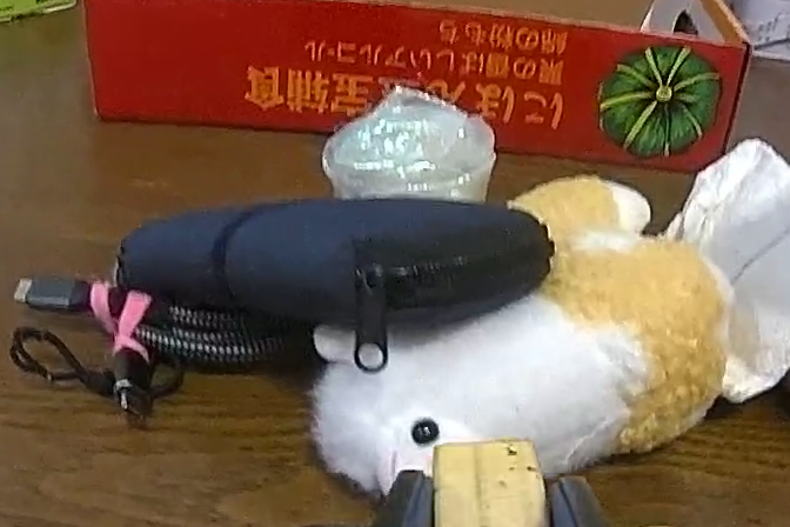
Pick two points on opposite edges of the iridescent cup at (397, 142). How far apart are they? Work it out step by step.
Physical size ≈ 6.1 cm
Endpoints: (327, 140), (495, 146)
Apparent size = √((495 - 327)² + (146 - 140)²) = 168 px
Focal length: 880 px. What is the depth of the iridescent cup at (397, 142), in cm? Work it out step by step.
Depth = focal length · physical size / apparent size = 880 · 6.1 / 168 = 32.0 cm
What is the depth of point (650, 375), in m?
0.224
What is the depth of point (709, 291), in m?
0.236
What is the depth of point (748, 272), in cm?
27.0
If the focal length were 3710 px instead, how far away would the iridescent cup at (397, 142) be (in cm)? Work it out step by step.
Depth = focal length · physical size / apparent size = 3710 · 6.1 / 168 = 134.7 cm
